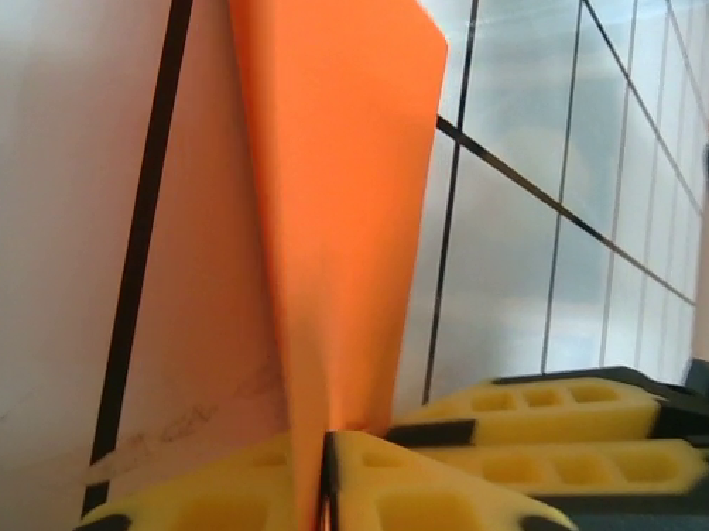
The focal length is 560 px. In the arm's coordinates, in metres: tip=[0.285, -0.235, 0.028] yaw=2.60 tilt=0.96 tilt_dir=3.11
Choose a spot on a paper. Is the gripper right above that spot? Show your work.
Paper: at (335, 164)
Where the gripper would land: (242, 427)
Error right in the image ≈ 0.024 m
Error up in the image ≈ 0.052 m
Image right, in the arm's axes = (cos(yaw), sin(yaw)) = (cos(2.60), sin(2.60)) = (-0.857, 0.516)
Image up, in the arm's axes = (-sin(yaw), cos(yaw)) = (-0.516, -0.857)
Move = error right * image right + error up * image up = 0.024 * (-0.857, 0.516) + 0.052 * (-0.516, -0.857) = (-0.047, -0.032) m
Goal = tip + move = (0.285, -0.235) + (-0.047, -0.032) = (0.238, -0.267) m
Distance to move = sqrt((-0.047)^2 + (-0.032)^2) = 0.057 m
Lined up (within 0.02 m)? 0.057 >= 0.02, so no
